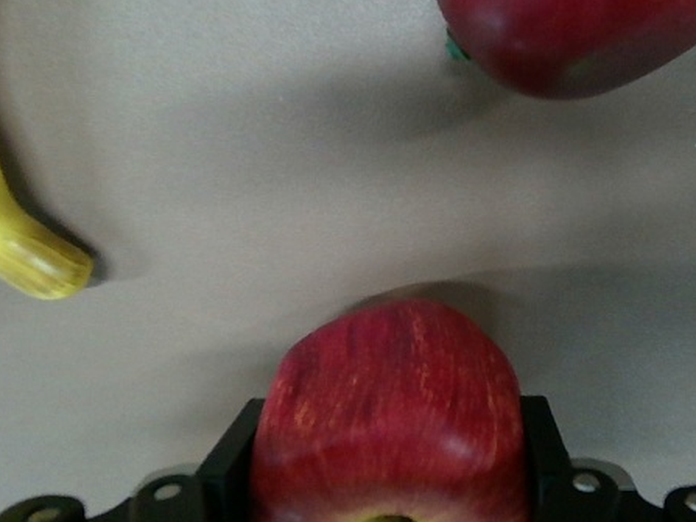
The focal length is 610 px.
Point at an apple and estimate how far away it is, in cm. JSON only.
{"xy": [388, 451], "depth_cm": 12.1}
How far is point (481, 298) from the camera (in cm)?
16.9
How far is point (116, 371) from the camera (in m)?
0.191
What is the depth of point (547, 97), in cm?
11.6
